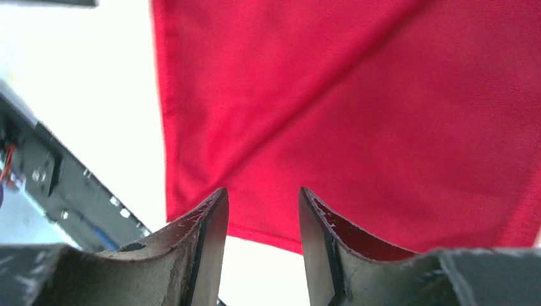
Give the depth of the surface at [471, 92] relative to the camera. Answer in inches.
5 in

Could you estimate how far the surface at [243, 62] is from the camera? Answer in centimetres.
18 cm

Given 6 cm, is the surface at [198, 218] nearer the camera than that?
Nope

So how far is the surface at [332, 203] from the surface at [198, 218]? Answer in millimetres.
109 mm

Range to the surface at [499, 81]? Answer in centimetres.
13 cm

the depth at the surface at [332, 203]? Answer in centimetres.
18 cm

